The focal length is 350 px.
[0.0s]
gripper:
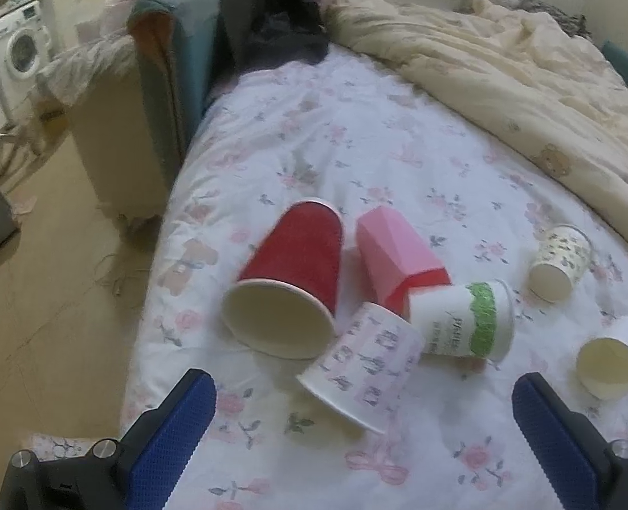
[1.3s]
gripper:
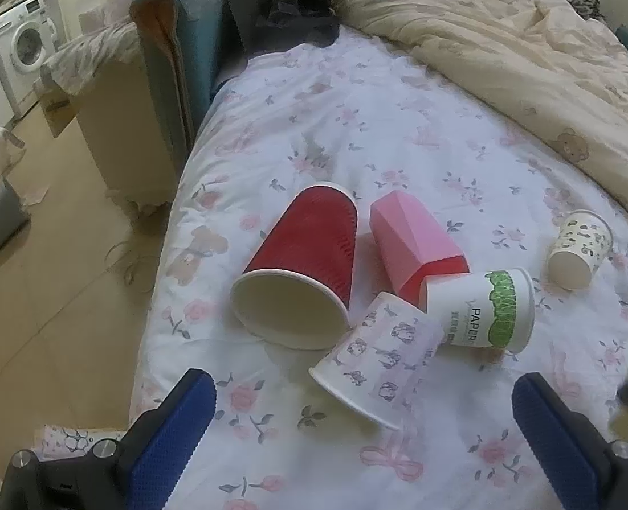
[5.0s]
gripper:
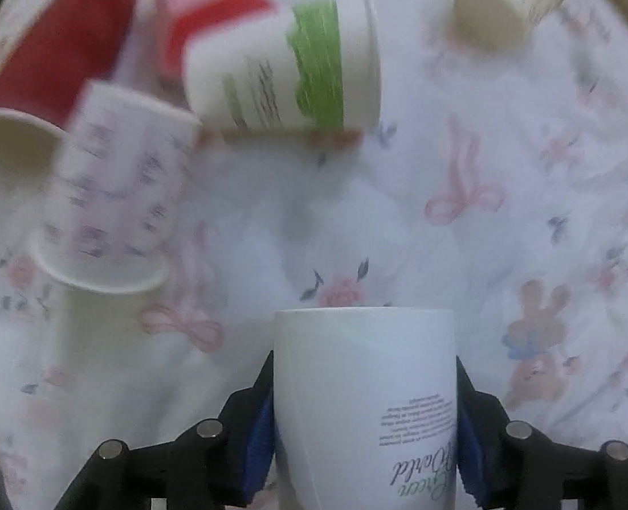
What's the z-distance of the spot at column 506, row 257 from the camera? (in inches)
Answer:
7.1
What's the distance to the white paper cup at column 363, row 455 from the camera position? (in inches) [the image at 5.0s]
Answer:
2.7
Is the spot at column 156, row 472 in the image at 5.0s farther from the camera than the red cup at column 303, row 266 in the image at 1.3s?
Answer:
No
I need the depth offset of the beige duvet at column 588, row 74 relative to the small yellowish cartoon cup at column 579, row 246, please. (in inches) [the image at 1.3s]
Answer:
11.7
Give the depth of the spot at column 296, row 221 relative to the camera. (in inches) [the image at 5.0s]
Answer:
7.1
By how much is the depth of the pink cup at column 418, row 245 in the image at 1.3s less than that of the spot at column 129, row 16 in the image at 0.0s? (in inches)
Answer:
2.0
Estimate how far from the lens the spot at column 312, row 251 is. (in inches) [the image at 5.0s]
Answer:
7.0
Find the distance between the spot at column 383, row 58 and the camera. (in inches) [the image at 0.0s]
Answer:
28.6
